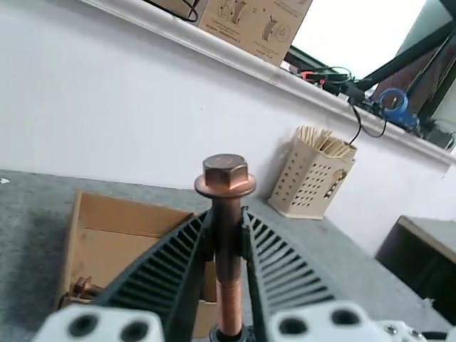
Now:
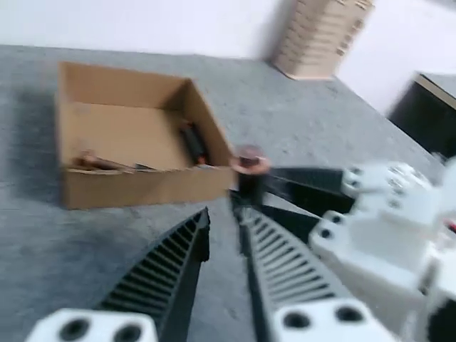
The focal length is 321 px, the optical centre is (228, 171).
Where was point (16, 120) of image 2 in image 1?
[24, 242]
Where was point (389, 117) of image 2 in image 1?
[377, 257]
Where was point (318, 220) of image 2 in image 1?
out of view
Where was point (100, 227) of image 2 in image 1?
out of view
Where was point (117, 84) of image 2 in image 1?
[124, 214]
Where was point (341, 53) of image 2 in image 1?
[329, 196]
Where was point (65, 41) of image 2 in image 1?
[84, 172]
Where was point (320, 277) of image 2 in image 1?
on the gripper
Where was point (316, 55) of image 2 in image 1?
[307, 197]
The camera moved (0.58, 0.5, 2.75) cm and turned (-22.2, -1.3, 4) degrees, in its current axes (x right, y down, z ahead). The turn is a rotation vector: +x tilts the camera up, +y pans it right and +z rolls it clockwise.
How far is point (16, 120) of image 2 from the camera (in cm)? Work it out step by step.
In image 1: (24, 242)
Lens distortion: small
Corrected for the turn = (24, 242) rotated by (22.2, 1.3, -4) degrees = (38, 129)
Shift in x = 38 - 16 = 22 px
Pixels from centre = 38 - 228 = -190 px
Depth = (focal length * move right - pixels from centre * move ahead) / shift = (321 * 0.58 - (-190) * 2.75) / 22 = (186.18 - (-522.5)) / 22 = 708.68 / 22 = 32.2 cm
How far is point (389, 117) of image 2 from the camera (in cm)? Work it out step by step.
In image 1: (377, 257)
Lens distortion: small
Corrected for the turn = (377, 257) rotated by (22.2, 1.3, -4) degrees = (384, 120)
Shift in x = 384 - 389 = -5 px, too small to triangulate
Estimated depth ~ 114.5 cm
